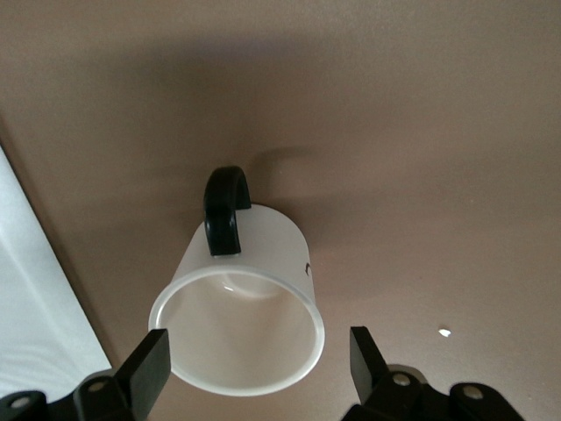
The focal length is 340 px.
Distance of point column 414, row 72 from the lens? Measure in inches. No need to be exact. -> approximately 8 in
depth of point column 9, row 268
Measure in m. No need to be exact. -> approximately 0.27 m
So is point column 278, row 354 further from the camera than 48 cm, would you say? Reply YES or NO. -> NO
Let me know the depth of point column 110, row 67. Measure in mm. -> approximately 208 mm
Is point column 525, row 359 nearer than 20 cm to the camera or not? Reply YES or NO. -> NO
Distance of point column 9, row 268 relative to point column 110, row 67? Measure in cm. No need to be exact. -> approximately 19 cm
